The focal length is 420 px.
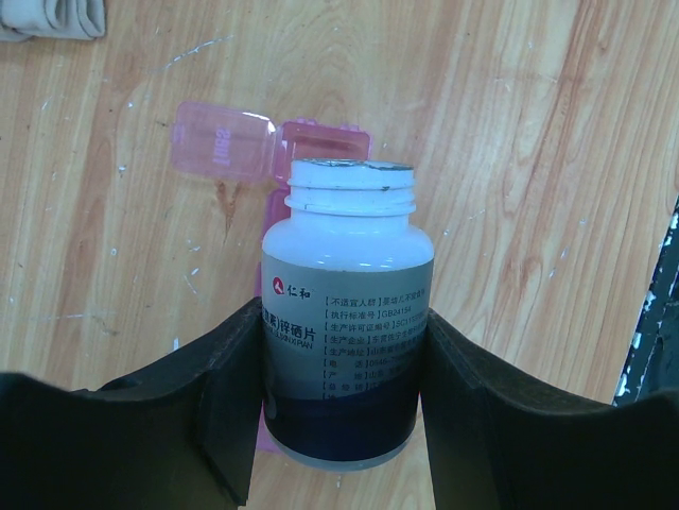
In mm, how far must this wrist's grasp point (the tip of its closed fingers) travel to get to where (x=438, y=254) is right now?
66

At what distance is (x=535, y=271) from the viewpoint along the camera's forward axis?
0.19m

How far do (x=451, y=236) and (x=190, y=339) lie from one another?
13.4 cm

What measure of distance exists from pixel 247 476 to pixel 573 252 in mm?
168

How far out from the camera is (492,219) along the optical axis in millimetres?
192

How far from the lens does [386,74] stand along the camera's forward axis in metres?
0.19

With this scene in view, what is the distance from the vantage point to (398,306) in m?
0.11

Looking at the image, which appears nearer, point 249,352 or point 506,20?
point 249,352

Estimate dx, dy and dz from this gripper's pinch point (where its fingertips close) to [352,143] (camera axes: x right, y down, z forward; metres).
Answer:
(0.004, -0.070, 0.038)

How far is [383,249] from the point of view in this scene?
4.10 inches

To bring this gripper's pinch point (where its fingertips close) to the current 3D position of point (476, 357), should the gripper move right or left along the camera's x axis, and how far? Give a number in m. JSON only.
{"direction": "right", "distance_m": 0.031}

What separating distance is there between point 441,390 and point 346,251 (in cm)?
4.3

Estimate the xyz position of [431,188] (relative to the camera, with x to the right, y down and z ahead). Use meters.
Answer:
(0.039, -0.032, 0.192)

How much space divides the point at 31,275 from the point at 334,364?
0.18 meters

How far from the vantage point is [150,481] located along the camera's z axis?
62 mm

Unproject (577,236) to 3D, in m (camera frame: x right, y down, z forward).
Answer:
(0.108, -0.011, 0.192)

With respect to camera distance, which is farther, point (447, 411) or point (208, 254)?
point (208, 254)

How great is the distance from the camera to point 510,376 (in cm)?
8.4

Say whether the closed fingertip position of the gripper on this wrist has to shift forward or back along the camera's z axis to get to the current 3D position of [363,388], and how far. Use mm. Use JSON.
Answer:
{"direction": "back", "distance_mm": 41}

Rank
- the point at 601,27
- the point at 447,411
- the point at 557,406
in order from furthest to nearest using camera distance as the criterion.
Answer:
the point at 601,27
the point at 447,411
the point at 557,406

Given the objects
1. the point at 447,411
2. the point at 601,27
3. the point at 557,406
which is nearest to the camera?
the point at 557,406

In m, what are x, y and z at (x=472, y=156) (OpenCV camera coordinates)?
(0.058, -0.047, 0.190)

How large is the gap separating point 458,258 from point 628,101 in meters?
0.10

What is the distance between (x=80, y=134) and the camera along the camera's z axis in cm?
19.3

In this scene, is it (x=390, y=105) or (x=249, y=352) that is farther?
(x=390, y=105)

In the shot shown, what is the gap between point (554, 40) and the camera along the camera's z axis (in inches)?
7.31

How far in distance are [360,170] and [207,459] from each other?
0.232 feet
